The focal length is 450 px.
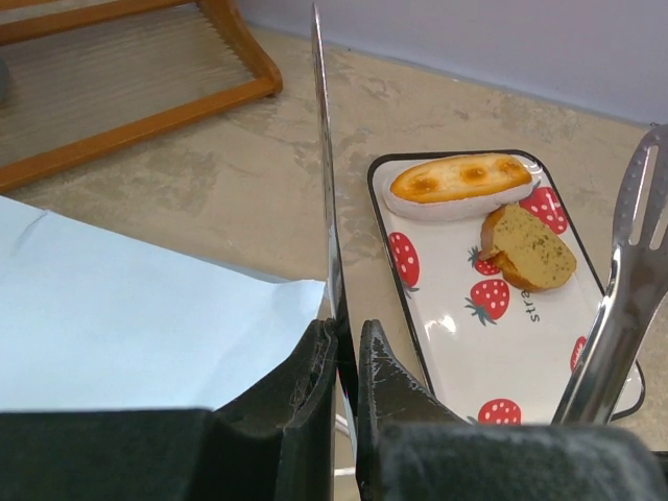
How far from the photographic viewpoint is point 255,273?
461mm

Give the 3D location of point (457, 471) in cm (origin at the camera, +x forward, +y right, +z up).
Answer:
(3.0, 0.8, -1.5)

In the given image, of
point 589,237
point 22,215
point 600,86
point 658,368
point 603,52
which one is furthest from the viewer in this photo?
point 600,86

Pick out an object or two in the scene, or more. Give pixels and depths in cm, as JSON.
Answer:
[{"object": "tray", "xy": [510, 344], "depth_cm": 48.0}]

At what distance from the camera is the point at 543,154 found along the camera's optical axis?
0.627 metres

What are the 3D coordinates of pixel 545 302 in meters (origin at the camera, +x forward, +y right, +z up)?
(0.513, 0.252, -0.062)

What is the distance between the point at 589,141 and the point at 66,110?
69.5 centimetres

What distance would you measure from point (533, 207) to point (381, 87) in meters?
0.263

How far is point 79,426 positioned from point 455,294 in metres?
0.487

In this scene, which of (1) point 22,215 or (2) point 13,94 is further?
(2) point 13,94

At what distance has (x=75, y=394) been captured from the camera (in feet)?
0.947

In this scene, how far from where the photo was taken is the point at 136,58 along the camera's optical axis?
545 millimetres

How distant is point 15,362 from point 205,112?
12.45 inches

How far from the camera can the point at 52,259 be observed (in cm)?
32.2

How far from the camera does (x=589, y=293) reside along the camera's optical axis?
0.528 metres

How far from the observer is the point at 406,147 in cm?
57.8

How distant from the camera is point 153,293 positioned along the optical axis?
326 millimetres

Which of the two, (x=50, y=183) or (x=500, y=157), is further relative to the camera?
(x=500, y=157)
